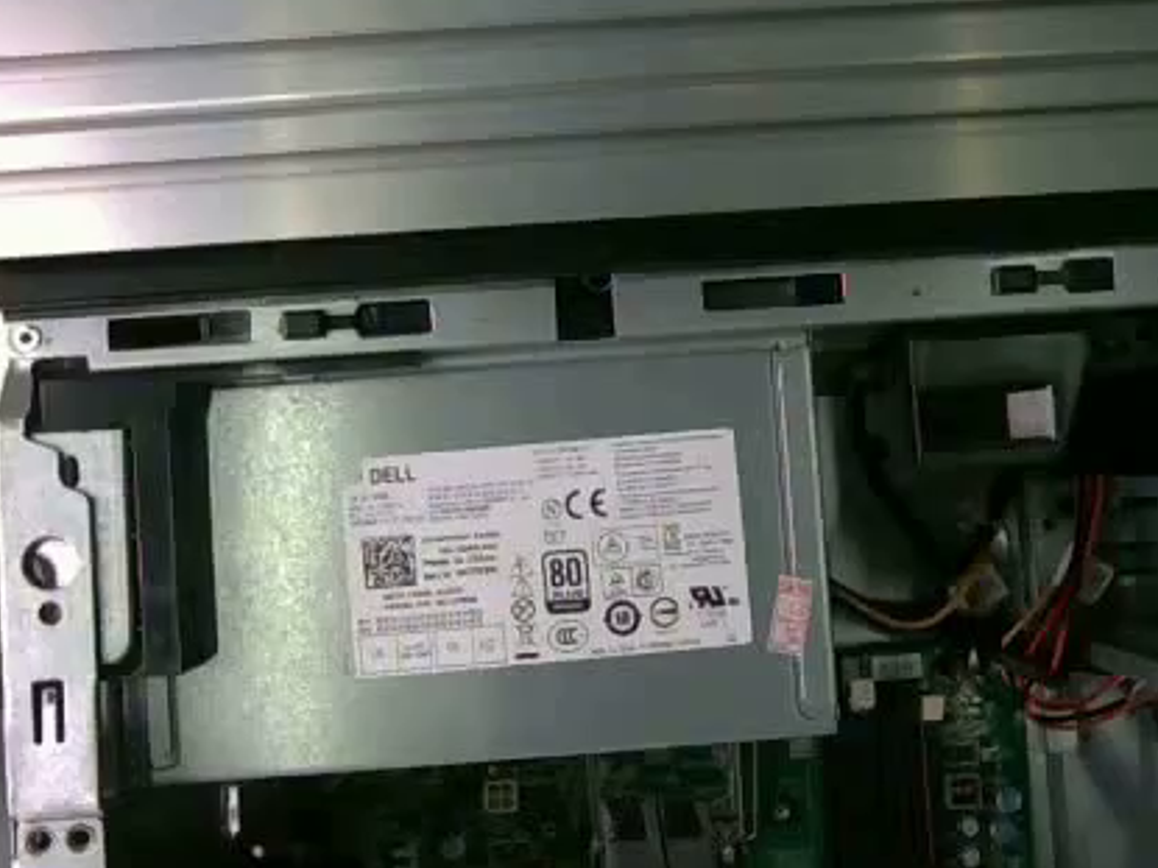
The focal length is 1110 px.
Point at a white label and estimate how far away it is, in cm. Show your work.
Pixel: (573, 548)
Edge pixels: (346, 571), (741, 536)
Size in the image = √((741 − 346)² + (571 − 536)²) = 397 px
Actual size ≈ 7.7 cm
Depth = focal length × actual size / size in the image = 1110 × 7.7 / 397 = 21.5 cm
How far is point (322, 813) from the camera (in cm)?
34.9
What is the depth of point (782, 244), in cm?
20.9
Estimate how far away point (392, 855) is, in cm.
34.9
